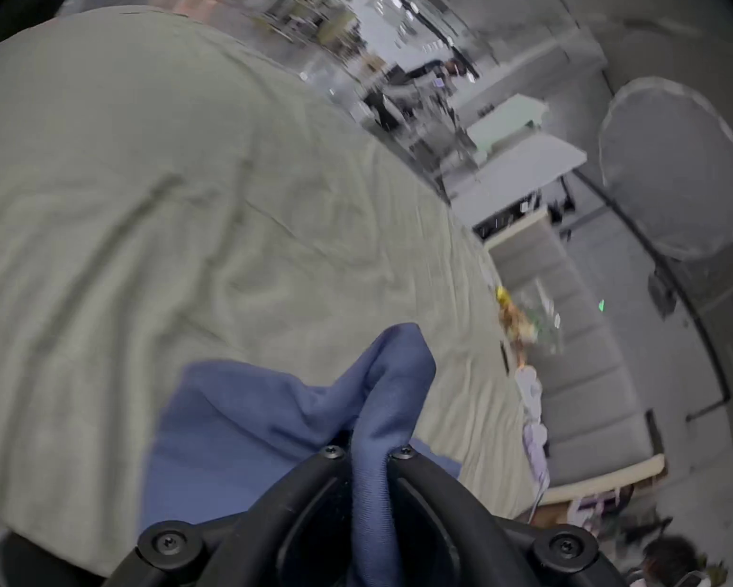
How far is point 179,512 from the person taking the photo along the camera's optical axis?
0.104 m

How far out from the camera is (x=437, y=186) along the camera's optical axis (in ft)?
12.366

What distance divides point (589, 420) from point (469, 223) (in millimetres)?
2653

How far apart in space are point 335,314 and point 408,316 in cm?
15.8

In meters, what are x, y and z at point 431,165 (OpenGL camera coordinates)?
(1.155, 2.330, -4.485)

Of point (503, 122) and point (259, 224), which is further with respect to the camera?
point (503, 122)

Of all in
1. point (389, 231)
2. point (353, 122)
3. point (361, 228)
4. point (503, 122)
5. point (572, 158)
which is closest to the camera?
point (361, 228)

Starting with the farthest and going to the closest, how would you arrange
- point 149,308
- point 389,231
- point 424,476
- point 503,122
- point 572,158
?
point 503,122, point 572,158, point 389,231, point 149,308, point 424,476

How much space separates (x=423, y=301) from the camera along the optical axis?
1.622 ft

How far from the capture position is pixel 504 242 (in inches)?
47.18

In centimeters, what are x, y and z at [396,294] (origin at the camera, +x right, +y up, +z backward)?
(5.0, -0.1, -44.0)

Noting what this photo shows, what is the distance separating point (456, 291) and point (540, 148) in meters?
3.264

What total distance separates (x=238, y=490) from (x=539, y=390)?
33.99 inches

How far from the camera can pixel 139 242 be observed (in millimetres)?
180

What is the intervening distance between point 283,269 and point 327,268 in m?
0.071

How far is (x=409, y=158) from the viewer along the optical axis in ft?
11.611

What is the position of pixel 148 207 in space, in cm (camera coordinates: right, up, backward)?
(-20.8, 8.7, -19.7)

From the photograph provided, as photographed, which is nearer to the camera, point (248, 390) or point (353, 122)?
point (248, 390)

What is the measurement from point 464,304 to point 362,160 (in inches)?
17.86

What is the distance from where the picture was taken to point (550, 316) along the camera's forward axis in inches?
26.52

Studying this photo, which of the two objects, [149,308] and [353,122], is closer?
[149,308]

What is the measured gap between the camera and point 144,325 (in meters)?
0.158

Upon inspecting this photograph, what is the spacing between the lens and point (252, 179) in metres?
0.323
